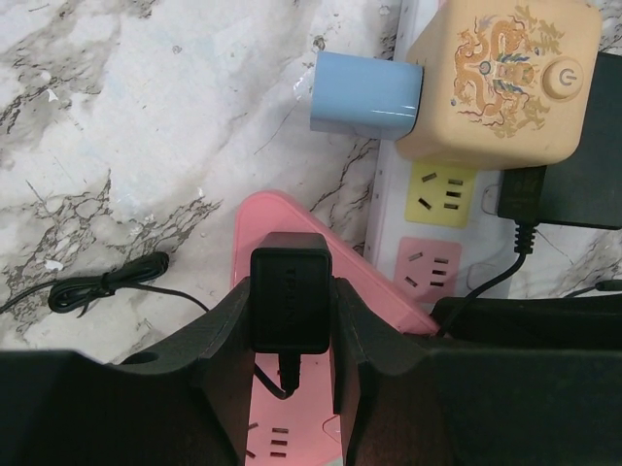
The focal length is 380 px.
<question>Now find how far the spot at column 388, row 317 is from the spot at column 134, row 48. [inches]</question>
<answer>7.2 in</answer>
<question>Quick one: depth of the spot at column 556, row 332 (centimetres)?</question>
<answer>15.0 cm</answer>
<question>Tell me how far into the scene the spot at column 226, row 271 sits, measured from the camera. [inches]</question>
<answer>8.5 in</answer>
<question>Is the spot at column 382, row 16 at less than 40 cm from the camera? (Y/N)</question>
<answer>Y</answer>
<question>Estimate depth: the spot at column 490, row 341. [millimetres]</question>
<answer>173 mm</answer>
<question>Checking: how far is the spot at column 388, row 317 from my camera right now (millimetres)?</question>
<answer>173 mm</answer>
